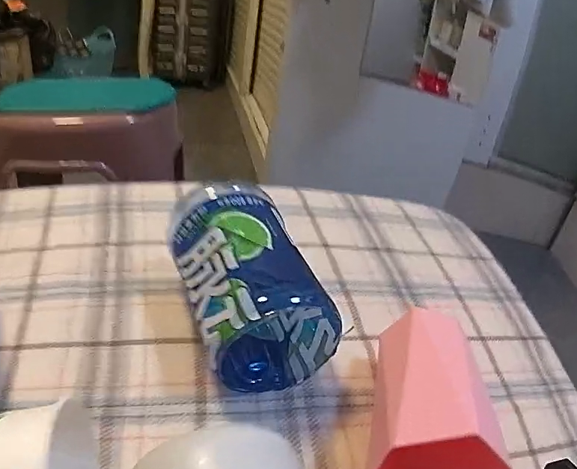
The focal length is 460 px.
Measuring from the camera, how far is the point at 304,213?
0.389 m

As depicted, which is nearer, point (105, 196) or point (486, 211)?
point (105, 196)

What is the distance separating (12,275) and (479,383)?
28.4cm

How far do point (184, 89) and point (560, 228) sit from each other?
1.841m

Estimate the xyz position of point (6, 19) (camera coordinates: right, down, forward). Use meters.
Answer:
(-0.940, -0.875, 1.354)

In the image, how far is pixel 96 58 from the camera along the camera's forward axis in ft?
5.588

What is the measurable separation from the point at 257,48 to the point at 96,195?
166.5 cm

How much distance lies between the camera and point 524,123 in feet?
4.632

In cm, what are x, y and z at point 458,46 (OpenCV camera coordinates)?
(111.3, -122.2, 262.0)

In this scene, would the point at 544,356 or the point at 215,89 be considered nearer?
the point at 544,356

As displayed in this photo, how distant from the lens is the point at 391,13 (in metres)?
2.880

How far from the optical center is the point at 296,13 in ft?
3.506

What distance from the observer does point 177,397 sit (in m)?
0.218

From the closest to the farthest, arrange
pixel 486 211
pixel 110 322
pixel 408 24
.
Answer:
pixel 110 322 < pixel 486 211 < pixel 408 24

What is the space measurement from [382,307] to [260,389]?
119 millimetres

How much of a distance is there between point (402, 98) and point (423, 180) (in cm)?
29.1

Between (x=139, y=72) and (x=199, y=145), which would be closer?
(x=199, y=145)

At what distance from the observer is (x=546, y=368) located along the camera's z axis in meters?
0.305

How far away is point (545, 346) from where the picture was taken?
0.325 meters

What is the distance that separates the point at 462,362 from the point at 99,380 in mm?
183

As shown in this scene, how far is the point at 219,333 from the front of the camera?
0.658 feet

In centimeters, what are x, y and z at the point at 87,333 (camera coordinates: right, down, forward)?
(-11.4, 5.4, 23.9)

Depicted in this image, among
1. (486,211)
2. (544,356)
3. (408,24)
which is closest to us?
(544,356)
